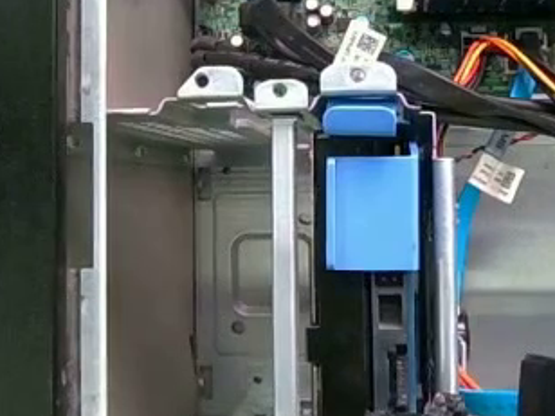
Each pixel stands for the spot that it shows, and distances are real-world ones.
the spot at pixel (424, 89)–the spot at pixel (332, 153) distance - 8 centimeters
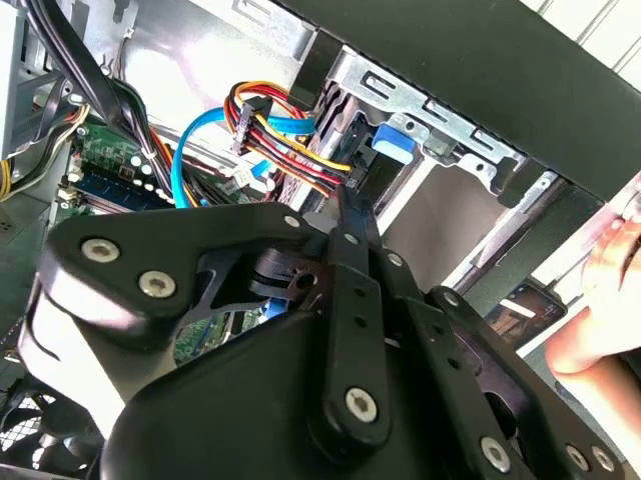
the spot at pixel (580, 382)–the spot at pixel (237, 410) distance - 67 centimeters
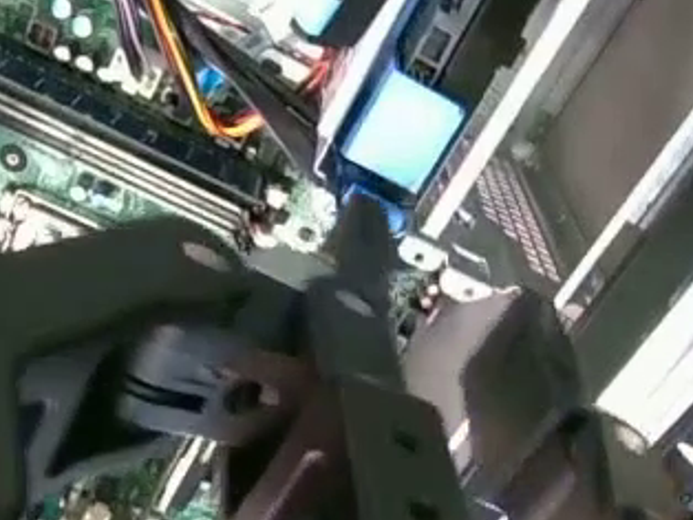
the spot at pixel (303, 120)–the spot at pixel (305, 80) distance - 2 centimeters
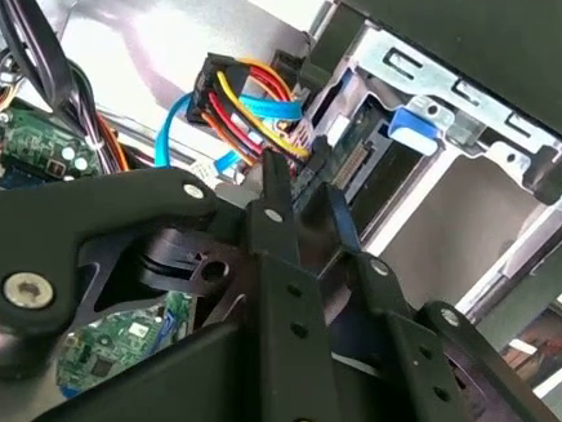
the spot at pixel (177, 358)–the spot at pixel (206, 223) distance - 4 centimeters
